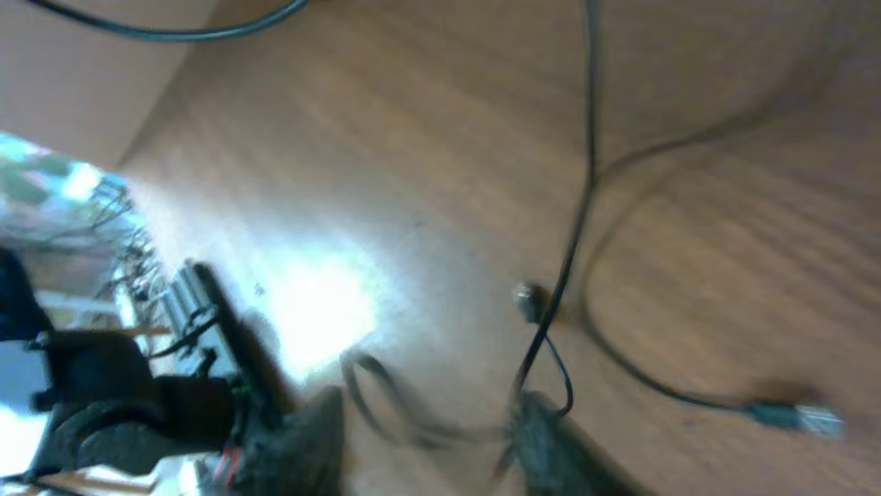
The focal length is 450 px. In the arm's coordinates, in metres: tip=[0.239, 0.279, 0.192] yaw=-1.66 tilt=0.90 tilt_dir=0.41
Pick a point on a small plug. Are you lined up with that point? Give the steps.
Small plug: at (808, 419)
Going straight down, the gripper lands at: (614, 405)
Gap right in the picture ≈ 0.089 m
Gap up in the picture ≈ -0.005 m
Picture right, in the arm's axes = (cos(yaw), sin(yaw)) = (cos(-1.66), sin(-1.66)) = (-0.089, -0.996)
Picture up, in the arm's axes = (-sin(yaw), cos(yaw)) = (0.996, -0.089)
Move = gap right × picture right + gap up × picture up = 0.089 × (-0.089, -0.996) + (-0.005) × (0.996, -0.089) = (-0.013, -0.088) m
Target = tip + move = (0.239, 0.279) + (-0.013, -0.088) = (0.226, 0.191) m
Length of the move = √((-0.013)² + (-0.088)²) = 0.089 m
Lined up (within 0.02 m)? 0.089 ≥ 0.02, so no
